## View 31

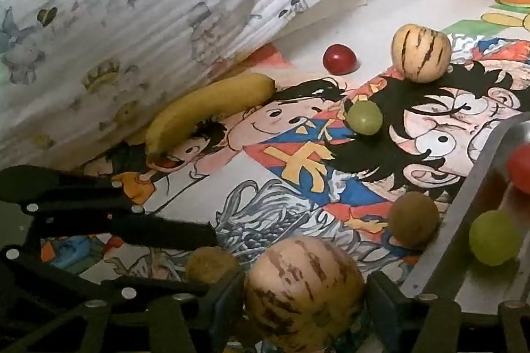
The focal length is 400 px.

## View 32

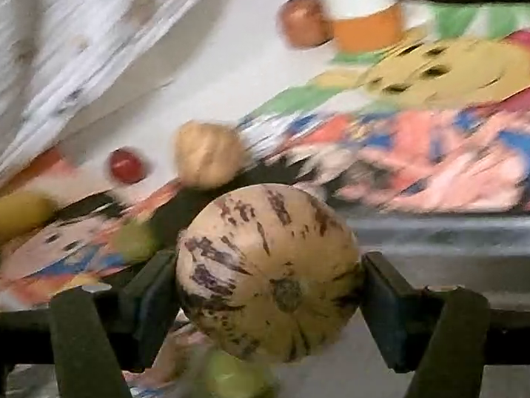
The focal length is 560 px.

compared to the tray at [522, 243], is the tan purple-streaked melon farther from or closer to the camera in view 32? closer
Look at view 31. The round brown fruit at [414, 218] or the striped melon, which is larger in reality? the striped melon
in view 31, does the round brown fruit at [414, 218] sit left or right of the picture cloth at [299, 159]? right
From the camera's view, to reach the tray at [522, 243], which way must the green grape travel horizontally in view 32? right
